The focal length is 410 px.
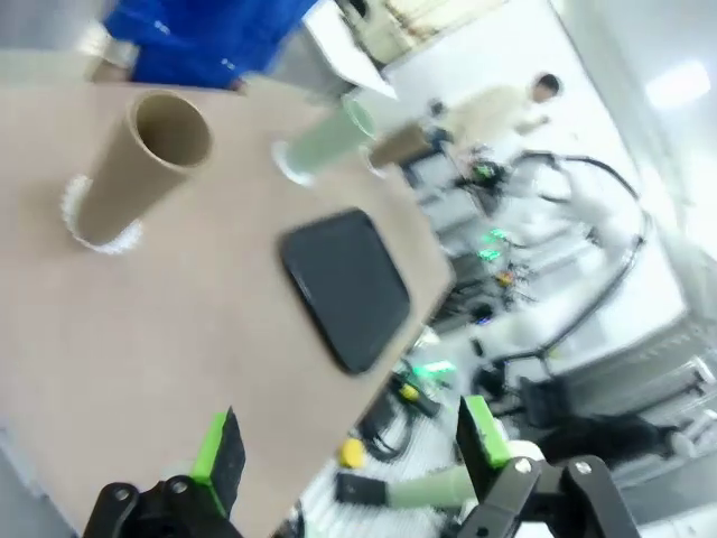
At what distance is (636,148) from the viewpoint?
2815mm

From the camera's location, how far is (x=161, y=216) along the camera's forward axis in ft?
1.474

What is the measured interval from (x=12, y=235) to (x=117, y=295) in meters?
0.125

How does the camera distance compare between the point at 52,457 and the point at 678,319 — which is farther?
the point at 678,319

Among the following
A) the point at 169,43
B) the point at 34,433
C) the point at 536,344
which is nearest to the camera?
the point at 34,433

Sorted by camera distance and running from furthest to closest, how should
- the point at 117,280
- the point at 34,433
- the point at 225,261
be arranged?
the point at 225,261
the point at 117,280
the point at 34,433

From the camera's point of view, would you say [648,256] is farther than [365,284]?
Yes

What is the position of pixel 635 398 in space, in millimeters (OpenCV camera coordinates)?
(2485, 1056, 2843)

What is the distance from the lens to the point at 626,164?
290.6 cm

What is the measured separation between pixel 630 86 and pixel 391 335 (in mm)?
3511

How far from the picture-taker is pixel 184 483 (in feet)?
0.295

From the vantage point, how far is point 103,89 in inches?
17.07

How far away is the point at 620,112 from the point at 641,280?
1493 mm

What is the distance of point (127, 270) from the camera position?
0.382 meters

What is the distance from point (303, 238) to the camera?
67.3cm

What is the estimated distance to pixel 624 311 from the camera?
3069mm

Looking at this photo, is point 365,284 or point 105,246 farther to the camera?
point 365,284

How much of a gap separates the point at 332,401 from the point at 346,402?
0.114 ft

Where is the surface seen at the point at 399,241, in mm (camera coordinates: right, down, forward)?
(123, -93, 1039)

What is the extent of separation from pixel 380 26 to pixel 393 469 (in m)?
3.899

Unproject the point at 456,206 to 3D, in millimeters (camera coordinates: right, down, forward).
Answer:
(784, -529, 2945)

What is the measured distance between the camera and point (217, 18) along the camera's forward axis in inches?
25.08

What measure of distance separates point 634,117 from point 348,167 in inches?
127.43
